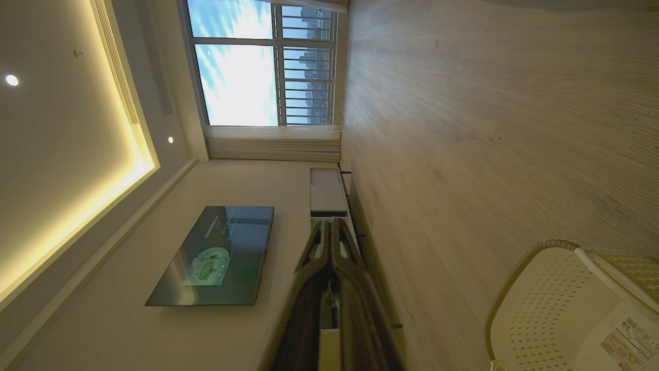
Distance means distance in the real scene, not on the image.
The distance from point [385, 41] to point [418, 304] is one hundred fifty-eight centimetres.
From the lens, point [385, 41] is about one hundred sixty-six centimetres away.
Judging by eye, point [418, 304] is one hundred twenty-two centimetres from the camera.
